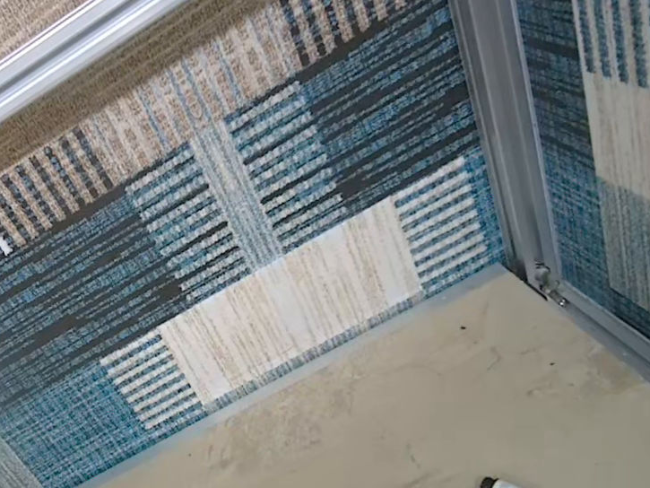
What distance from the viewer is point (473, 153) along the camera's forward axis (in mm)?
645

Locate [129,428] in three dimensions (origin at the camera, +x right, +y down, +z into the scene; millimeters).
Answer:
(-213, 191, 629)

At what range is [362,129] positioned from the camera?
597mm

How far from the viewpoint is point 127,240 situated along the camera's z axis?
1.812 feet

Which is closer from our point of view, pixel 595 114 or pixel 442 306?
pixel 595 114

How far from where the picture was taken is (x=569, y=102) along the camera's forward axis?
558 mm

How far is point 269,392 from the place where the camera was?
0.635 metres

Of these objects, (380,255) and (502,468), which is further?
(380,255)

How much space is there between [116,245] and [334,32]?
0.826 ft

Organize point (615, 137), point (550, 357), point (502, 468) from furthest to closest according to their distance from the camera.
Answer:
point (550, 357), point (615, 137), point (502, 468)

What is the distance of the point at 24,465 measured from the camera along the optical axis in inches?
23.58

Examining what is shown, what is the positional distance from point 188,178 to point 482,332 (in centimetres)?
29.5

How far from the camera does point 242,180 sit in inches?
22.54

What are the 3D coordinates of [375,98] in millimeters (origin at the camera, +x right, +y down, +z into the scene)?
(34, -116, 588)

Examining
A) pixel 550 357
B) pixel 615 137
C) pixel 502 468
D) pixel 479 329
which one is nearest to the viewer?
pixel 502 468

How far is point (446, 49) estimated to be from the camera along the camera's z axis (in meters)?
0.595

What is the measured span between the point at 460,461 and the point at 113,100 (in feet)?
1.277

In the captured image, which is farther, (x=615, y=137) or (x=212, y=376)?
(x=212, y=376)

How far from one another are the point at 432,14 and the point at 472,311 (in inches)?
9.71

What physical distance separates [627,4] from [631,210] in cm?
15.5

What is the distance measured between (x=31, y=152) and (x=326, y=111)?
0.855ft

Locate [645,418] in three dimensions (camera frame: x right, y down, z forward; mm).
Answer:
(211, 119, 499)

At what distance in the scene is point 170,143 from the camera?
534 millimetres
